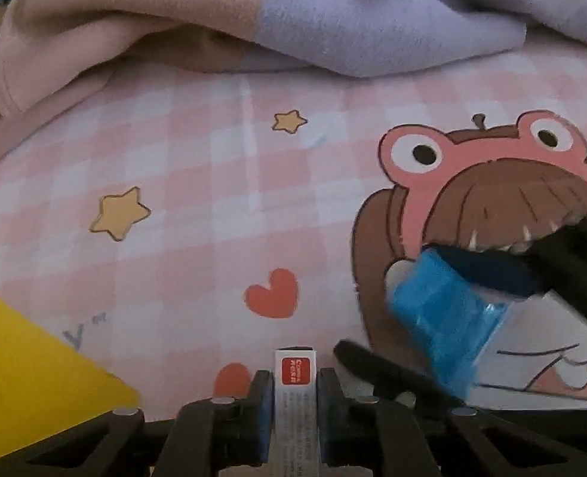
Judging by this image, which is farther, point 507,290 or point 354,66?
point 354,66

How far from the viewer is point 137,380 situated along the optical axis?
18.1 cm

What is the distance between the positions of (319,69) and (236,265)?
14.8 cm

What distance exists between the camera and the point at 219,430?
0.300 feet

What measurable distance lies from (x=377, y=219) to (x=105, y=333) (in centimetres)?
14.2

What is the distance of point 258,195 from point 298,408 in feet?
0.413

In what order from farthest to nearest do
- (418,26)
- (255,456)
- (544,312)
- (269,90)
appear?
(269,90)
(418,26)
(544,312)
(255,456)

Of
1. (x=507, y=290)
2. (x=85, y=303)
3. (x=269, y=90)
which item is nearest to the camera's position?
(x=507, y=290)

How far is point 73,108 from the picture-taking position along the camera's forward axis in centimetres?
28.3

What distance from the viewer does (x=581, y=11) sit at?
10.17 inches

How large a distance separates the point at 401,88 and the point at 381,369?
0.605 ft

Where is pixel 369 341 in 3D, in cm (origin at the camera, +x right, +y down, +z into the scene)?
(3.2, 4.3, 18.4)

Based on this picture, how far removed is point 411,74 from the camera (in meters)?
0.270

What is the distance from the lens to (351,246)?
0.208m

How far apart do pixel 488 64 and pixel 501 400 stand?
225 mm

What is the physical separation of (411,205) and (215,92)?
0.473 feet

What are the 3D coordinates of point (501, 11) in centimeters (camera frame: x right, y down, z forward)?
(14.8, -16.6, 26.6)

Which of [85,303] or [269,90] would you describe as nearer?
[85,303]

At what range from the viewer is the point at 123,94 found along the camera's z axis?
28.3cm

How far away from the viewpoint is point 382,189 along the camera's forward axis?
0.224 m

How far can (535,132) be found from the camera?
0.240 meters

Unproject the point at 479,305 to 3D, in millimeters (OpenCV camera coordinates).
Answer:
(72, 25, 160)

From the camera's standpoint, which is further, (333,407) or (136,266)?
(136,266)
